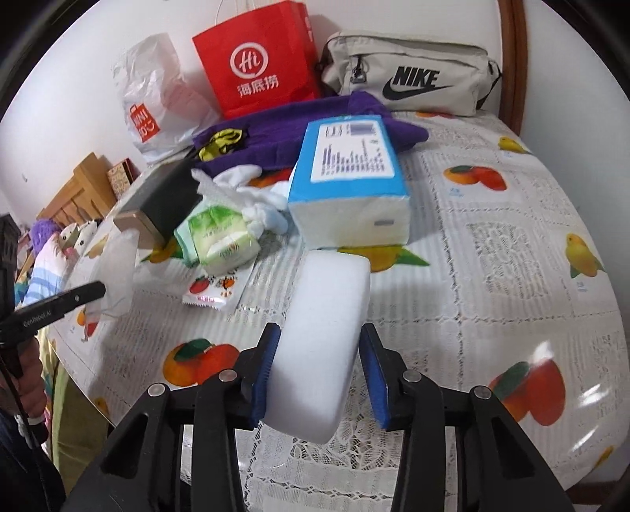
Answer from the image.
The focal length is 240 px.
Suppose the planner flips the frame vertically. Which side, left or right, holds the white shopping bag @ column 154, row 99? -> left
If you edit the photo so the fat white sponge and the small green tissue pack @ column 217, row 236 trade places, would the small green tissue pack @ column 217, row 236 then be on the left or right of the fat white sponge? -> right
If the fat white sponge were spun around to face directly away from the small green tissue pack @ column 217, row 236, which side of the picture would it be facing, left or right? -> right
